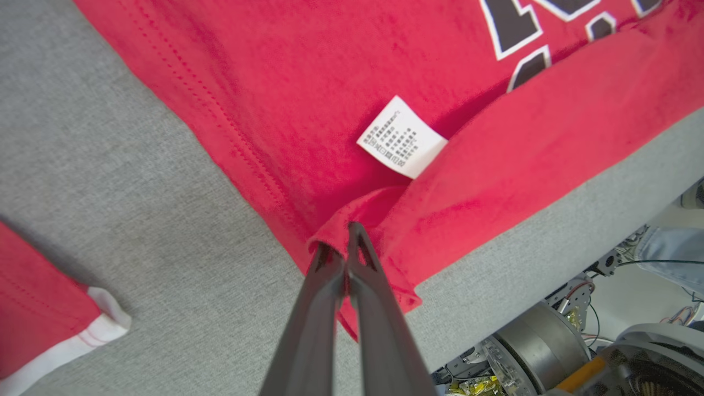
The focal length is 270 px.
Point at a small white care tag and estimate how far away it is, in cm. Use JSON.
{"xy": [399, 141], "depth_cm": 12.2}
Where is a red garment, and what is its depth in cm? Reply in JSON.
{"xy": [277, 75], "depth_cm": 11.2}
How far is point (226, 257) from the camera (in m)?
0.129
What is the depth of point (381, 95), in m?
0.123
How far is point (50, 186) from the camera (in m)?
0.105
